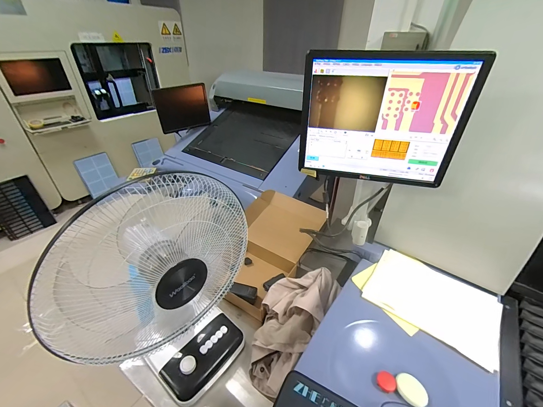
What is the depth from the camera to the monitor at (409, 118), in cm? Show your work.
Edges: (304, 75), (489, 75)
True size across the view ≈ 46.2 cm
Apparent size = 489 - 304 = 185 px
Focal length ≈ 240 px
Depth = focal length × true size / apparent size = 240 × 46.2 / 185 = 59.9 cm
